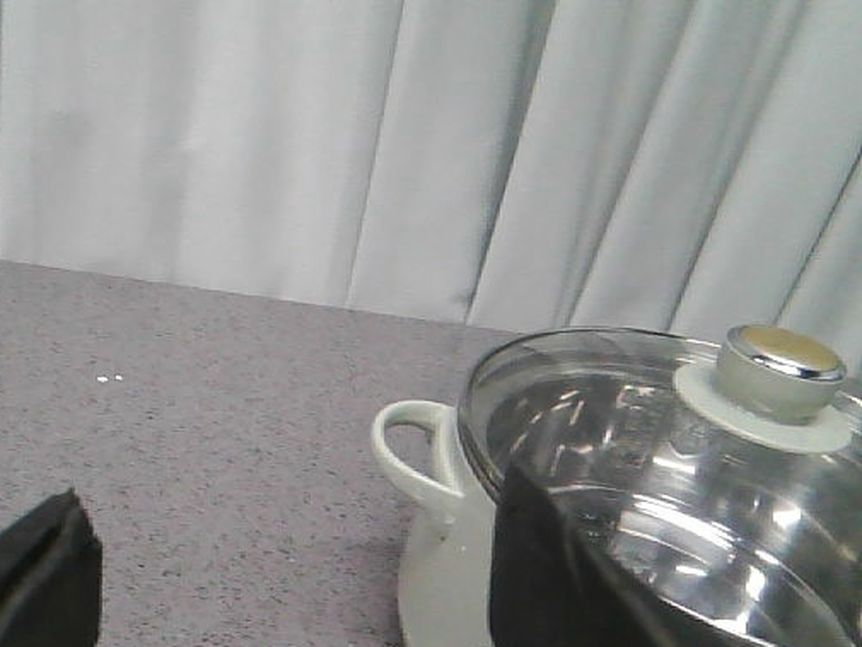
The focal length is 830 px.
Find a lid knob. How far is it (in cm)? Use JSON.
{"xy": [777, 371], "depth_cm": 32.8}
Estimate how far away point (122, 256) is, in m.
0.77
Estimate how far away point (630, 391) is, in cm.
43.9
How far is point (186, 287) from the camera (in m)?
0.78
